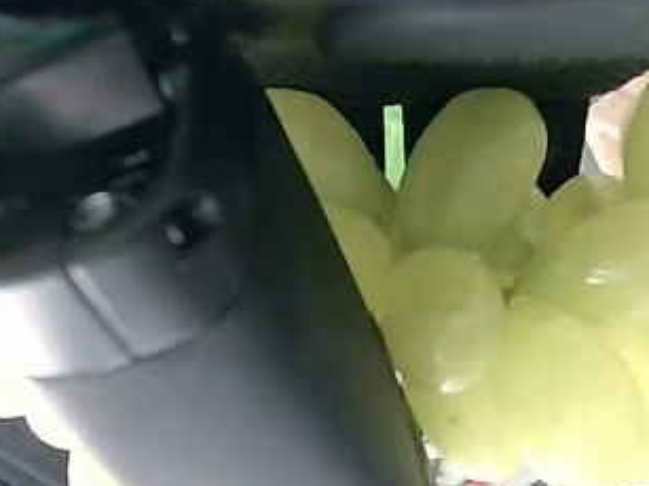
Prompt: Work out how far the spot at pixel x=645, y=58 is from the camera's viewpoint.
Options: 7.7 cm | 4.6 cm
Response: 7.7 cm

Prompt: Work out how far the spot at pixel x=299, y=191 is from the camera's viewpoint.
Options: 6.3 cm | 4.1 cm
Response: 6.3 cm

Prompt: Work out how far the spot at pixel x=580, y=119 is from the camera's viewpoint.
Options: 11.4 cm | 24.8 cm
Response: 11.4 cm

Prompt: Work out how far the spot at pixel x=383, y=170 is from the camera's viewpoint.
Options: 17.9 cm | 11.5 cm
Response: 11.5 cm

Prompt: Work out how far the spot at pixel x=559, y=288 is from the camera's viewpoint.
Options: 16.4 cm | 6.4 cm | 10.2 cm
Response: 10.2 cm

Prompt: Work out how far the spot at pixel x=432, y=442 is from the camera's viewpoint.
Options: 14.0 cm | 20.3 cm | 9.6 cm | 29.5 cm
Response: 9.6 cm

